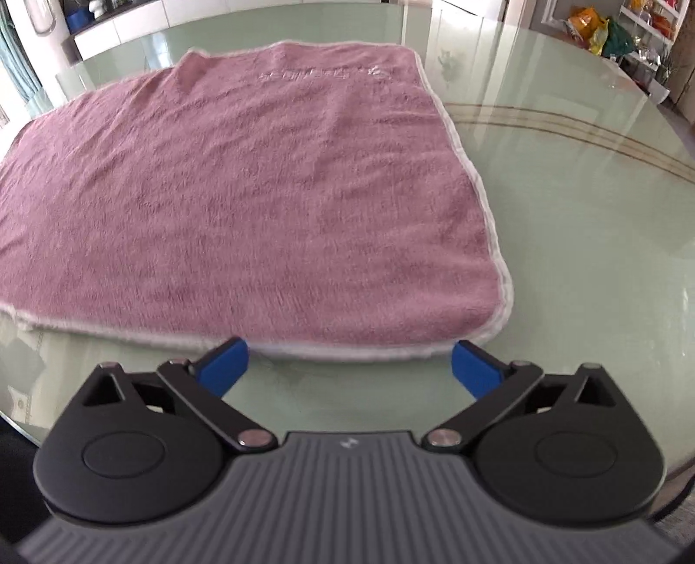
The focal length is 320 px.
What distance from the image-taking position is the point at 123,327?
0.164 meters

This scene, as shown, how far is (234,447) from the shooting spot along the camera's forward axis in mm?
55

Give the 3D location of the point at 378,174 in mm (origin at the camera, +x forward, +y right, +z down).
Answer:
(216, 21, -65)

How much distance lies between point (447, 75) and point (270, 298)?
29.5 cm

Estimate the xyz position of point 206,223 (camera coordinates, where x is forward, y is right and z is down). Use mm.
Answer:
(199, -93, -30)

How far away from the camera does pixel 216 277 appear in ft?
0.590

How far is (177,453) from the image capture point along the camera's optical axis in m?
0.048

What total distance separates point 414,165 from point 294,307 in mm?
132

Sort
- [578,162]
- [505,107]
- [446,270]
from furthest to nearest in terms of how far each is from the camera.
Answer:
1. [505,107]
2. [578,162]
3. [446,270]

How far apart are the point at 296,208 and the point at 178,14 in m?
1.897

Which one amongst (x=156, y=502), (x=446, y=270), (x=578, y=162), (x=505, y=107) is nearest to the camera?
(x=156, y=502)

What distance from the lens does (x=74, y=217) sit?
0.207m

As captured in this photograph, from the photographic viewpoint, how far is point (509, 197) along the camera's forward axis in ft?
0.682

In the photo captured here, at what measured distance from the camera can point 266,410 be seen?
145 millimetres

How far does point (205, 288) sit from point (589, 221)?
27.7 centimetres

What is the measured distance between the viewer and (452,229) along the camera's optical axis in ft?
0.635

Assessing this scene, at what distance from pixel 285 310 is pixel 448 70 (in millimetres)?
314

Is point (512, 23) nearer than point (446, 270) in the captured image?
No

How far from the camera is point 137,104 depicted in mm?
286

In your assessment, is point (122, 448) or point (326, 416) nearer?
point (122, 448)

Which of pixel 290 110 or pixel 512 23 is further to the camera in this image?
pixel 512 23

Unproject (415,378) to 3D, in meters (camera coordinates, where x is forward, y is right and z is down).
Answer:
(0.152, 0.034, 0.055)

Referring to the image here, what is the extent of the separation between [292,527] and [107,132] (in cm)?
39.4
